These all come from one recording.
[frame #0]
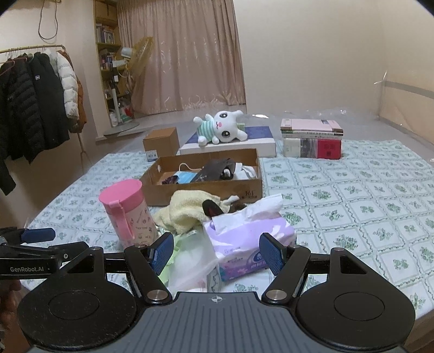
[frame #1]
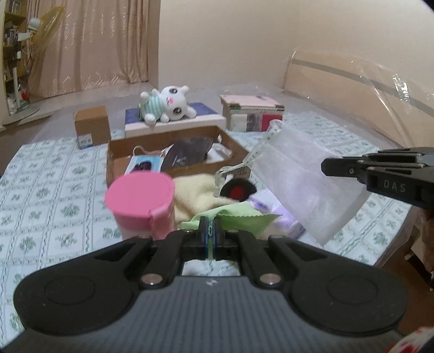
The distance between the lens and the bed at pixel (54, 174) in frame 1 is 45.4 cm.
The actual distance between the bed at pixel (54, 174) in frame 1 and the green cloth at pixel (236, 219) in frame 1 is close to 55.8 cm.
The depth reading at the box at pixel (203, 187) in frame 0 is 47.7 cm.
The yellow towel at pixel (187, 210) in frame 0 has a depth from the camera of 40.1 cm.
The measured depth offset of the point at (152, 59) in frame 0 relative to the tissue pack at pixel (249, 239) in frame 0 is 167.1 cm.
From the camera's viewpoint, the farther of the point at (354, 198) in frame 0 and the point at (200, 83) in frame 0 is the point at (200, 83) in frame 0.
